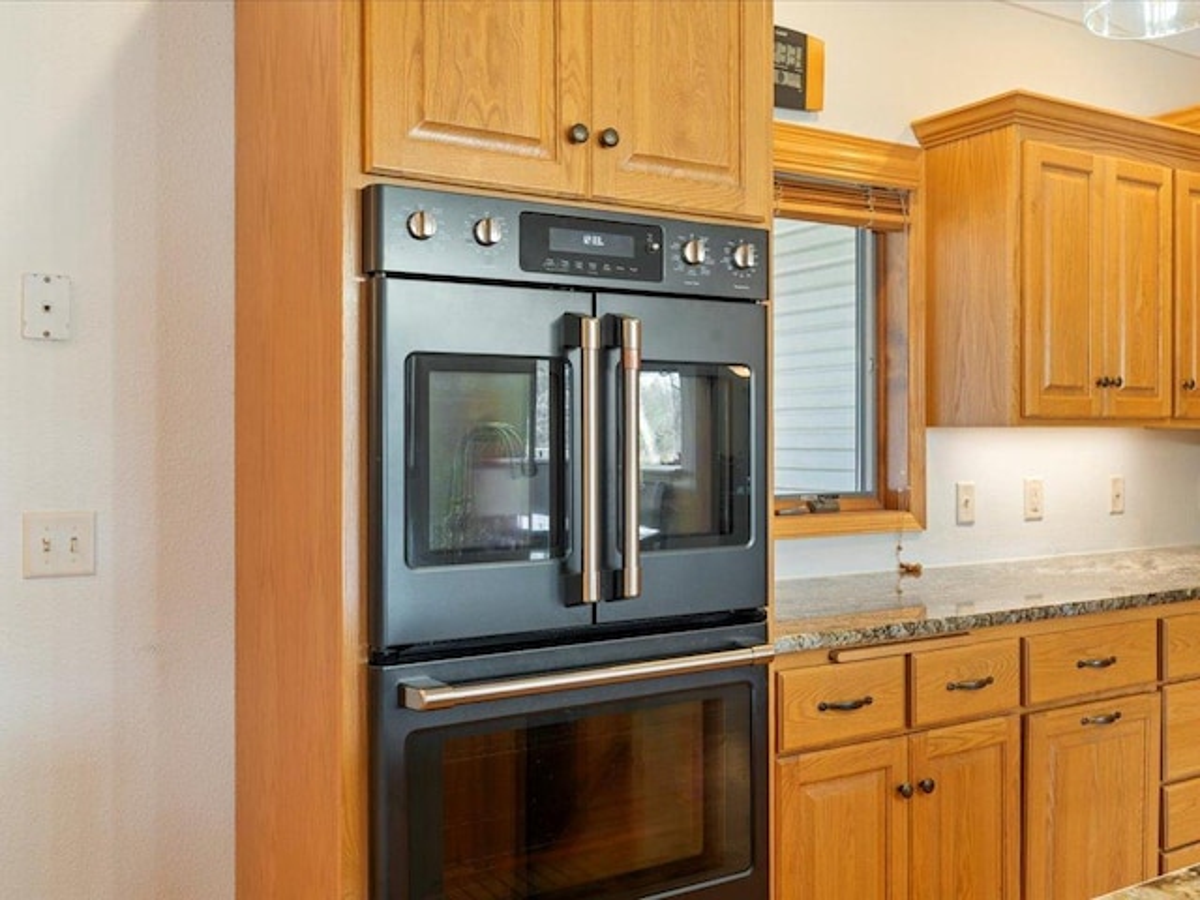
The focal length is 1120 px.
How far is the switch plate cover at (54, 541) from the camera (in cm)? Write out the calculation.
Endpoints: (22, 545), (96, 545)
Actual size ~ 12.7 cm
Apparent size = 96 - 22 = 74 px
Distance = focal length * actual size / apparent size = 1120 * 12.7 / 74 = 192.2 cm
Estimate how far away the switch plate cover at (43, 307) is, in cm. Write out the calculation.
Endpoints: (45, 272), (45, 341)
Actual size ~ 11.7 cm
Apparent size = 341 - 272 = 69 px
Distance = focal length * actual size / apparent size = 1120 * 11.7 / 69 = 189.9 cm
